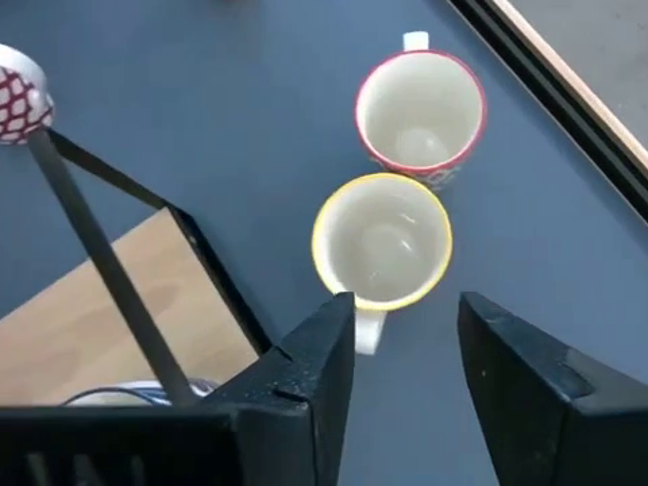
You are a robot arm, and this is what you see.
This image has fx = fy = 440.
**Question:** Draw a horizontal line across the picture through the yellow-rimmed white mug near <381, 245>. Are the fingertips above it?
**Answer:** no

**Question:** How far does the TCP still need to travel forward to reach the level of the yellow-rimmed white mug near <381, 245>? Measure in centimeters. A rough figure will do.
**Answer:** 24

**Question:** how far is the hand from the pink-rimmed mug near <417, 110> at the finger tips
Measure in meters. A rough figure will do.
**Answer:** 0.22

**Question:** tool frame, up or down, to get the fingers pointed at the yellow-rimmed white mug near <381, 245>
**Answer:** down

